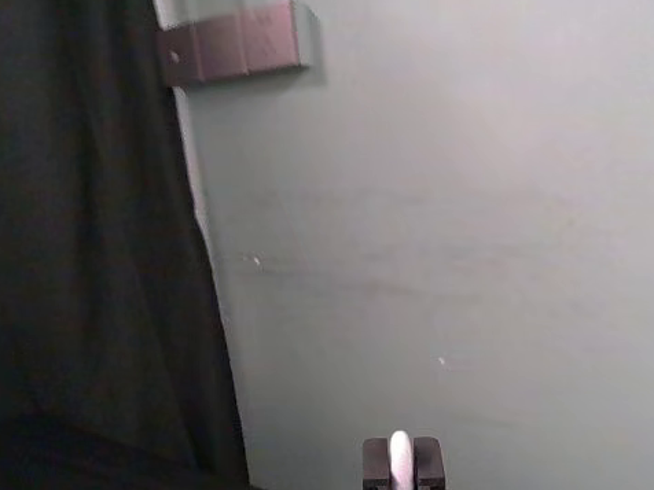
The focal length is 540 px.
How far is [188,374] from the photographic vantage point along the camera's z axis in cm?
96.1

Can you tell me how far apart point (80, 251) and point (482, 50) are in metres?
0.660

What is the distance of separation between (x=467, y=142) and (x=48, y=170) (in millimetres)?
605

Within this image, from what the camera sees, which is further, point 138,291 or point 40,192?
point 138,291

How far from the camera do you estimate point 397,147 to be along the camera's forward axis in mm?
738

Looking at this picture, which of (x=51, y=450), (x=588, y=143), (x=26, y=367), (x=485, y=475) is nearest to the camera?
(x=588, y=143)

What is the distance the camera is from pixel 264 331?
0.948 m

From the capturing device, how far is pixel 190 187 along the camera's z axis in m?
0.927

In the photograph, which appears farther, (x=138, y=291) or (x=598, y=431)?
(x=138, y=291)

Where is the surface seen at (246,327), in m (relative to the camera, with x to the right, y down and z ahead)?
(-0.141, 0.146, 0.970)

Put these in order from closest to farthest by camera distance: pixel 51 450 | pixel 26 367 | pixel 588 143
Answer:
pixel 588 143 → pixel 51 450 → pixel 26 367

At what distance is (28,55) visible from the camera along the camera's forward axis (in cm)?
78.2

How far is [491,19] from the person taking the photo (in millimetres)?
636

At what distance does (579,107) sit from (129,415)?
33.15 inches

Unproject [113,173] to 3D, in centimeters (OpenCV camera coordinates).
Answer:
(-33.4, -11.2, 87.1)

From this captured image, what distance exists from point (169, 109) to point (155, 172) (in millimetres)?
105

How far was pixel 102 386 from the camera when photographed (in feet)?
3.000

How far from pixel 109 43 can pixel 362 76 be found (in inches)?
15.66

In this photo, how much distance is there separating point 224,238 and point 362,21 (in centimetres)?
42.7

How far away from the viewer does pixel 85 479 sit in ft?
2.169

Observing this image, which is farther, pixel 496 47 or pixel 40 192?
pixel 40 192

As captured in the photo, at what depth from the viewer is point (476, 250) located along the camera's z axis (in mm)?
714

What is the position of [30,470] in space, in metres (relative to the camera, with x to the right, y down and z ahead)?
(-0.372, 0.284, 0.698)
